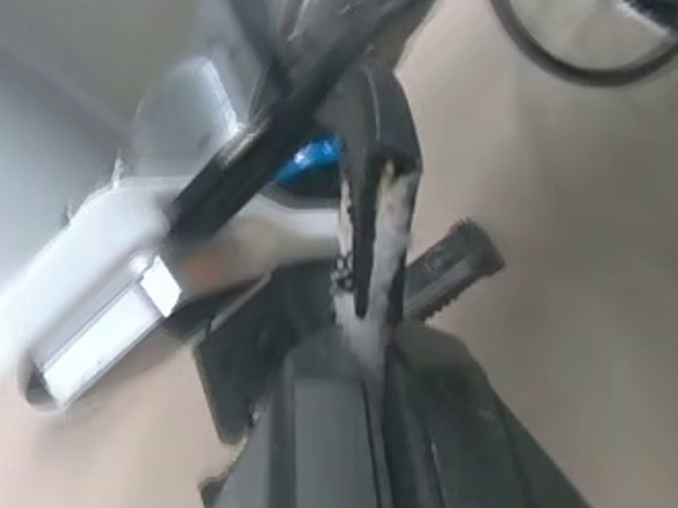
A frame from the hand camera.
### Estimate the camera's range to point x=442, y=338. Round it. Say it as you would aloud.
eight centimetres

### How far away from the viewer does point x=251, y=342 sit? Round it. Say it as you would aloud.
nineteen centimetres

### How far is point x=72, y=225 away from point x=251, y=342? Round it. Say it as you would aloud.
six centimetres

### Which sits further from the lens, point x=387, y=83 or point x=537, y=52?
point x=537, y=52

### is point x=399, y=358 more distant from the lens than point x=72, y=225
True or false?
false

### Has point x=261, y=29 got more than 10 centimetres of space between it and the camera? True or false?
true

